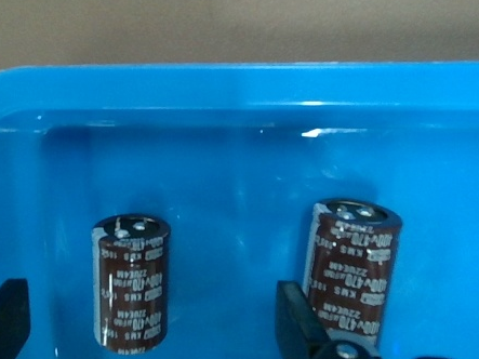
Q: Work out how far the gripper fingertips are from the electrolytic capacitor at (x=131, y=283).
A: Around 2.1 centimetres
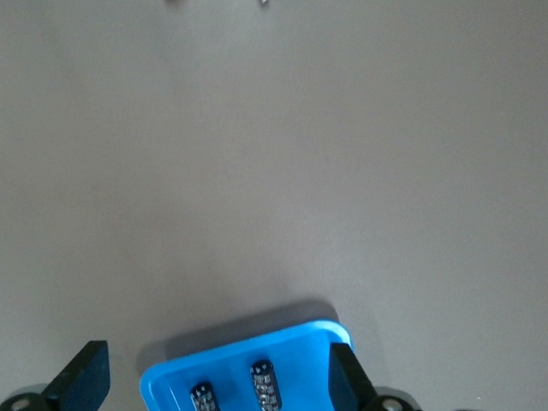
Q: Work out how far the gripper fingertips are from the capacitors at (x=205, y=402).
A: Around 34.0 centimetres
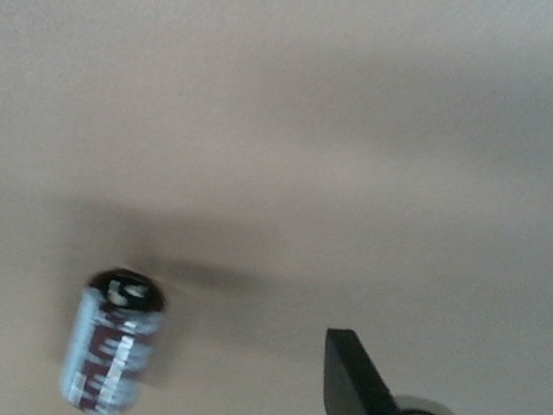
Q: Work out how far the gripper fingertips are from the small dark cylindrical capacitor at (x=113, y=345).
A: Around 4.2 centimetres
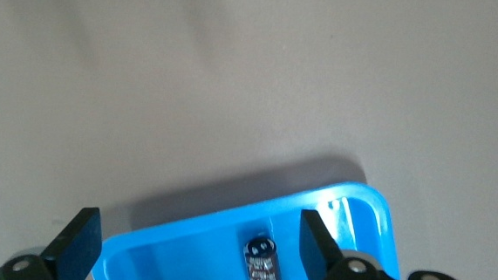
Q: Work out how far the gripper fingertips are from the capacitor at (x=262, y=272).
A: Around 16.5 centimetres
